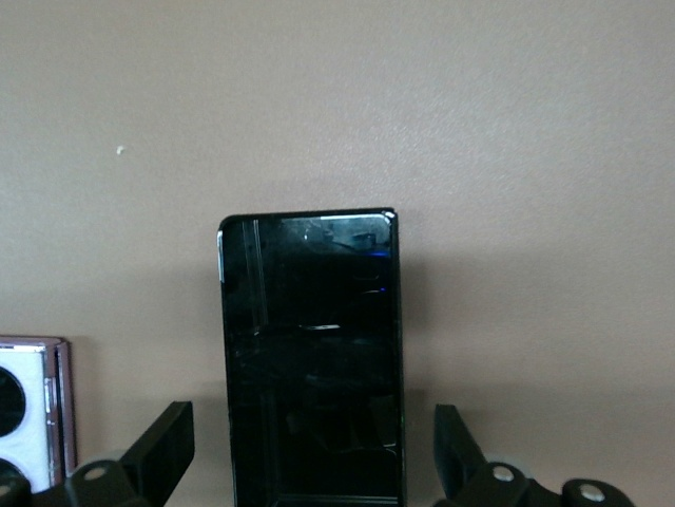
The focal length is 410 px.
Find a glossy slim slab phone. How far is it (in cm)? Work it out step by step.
Position in the image: (309, 354)
Edge pixels: (226, 363), (402, 357)
Apparent size = √((402 − 226)² + (363 − 357)²) = 176 px
True size ≈ 6.7 cm
Distance = focal length × true size ÷ apparent size = 410 × 6.7 ÷ 176 = 15.6 cm
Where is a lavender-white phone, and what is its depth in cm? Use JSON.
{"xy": [31, 408], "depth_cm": 17.1}
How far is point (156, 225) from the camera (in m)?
0.173
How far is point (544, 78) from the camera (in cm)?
15.2
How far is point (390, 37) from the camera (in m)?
0.157
